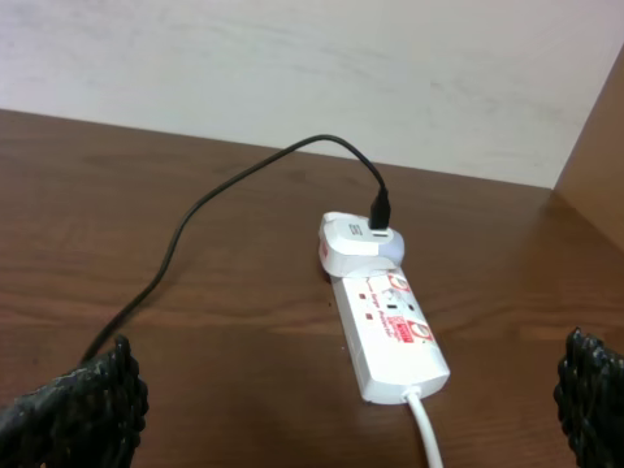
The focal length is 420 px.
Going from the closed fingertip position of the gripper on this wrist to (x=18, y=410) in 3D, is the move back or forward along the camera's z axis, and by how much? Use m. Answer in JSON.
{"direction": "back", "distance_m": 0.026}

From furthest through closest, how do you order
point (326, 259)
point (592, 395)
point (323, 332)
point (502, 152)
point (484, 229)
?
point (502, 152), point (484, 229), point (326, 259), point (323, 332), point (592, 395)

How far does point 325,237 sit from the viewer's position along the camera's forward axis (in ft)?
1.13

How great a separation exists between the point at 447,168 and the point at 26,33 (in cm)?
57.4

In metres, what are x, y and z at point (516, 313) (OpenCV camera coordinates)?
(0.194, 0.076, 0.385)

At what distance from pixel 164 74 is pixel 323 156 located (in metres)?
0.23

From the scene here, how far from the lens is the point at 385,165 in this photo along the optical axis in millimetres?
626

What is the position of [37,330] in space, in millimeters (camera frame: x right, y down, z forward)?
(-175, 62, 282)

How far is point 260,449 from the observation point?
0.783 feet

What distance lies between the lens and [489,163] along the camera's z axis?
0.66 metres

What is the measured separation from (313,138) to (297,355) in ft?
1.21

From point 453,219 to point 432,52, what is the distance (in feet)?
0.75

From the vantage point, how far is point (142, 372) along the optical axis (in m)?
0.27

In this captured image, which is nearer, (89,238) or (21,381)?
(21,381)

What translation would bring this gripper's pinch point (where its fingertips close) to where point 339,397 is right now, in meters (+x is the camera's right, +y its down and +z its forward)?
(0.012, 0.072, 0.181)

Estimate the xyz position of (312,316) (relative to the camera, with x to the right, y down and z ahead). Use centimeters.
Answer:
(0.1, 6.5, 33.5)

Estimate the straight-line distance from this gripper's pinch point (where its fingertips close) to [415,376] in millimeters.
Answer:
197

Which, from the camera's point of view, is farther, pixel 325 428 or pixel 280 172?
pixel 280 172

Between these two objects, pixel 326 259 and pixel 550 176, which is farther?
pixel 550 176

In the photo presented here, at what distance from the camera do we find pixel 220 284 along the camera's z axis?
348 millimetres

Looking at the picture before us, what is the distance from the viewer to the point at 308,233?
1.428ft

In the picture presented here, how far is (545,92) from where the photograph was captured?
601 mm

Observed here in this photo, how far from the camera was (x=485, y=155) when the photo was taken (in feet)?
2.14

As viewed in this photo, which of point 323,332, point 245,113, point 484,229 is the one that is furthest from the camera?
point 245,113

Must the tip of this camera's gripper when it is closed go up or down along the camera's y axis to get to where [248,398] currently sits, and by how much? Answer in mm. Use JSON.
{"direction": "down", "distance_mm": 67}

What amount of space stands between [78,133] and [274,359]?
0.41 meters

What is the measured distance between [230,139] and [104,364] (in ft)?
1.76
